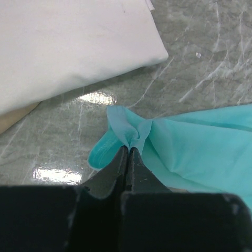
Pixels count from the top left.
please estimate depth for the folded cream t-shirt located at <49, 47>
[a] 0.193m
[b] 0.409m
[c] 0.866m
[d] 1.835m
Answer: [a]
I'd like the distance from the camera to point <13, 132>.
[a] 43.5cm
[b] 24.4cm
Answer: [b]
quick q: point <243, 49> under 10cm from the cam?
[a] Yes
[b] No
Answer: [b]
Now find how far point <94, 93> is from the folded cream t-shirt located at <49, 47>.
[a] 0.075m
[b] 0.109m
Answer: [a]
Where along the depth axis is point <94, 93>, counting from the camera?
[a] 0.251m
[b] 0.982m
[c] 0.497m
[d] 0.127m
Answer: [a]
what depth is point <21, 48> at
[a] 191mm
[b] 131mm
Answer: [a]
